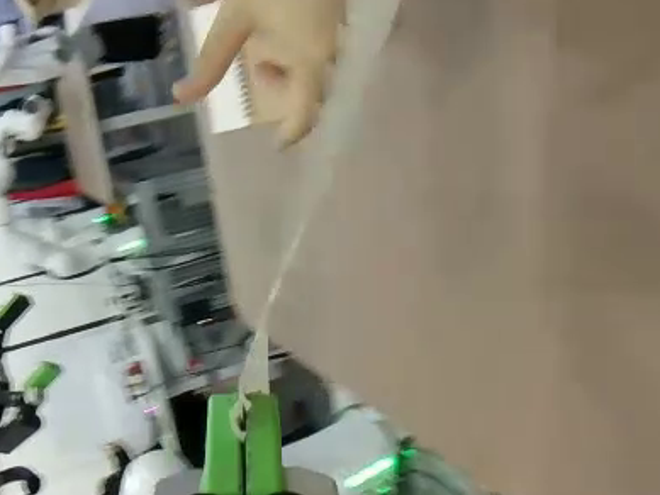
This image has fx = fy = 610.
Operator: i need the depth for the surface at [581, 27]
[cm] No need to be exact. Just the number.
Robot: 30
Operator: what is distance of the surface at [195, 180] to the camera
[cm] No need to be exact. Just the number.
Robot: 253
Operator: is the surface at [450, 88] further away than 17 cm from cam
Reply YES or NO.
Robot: YES
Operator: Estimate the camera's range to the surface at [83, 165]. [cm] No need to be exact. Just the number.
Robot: 255
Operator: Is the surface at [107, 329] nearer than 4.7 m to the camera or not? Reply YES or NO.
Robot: YES
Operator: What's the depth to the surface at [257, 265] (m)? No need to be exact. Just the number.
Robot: 0.84
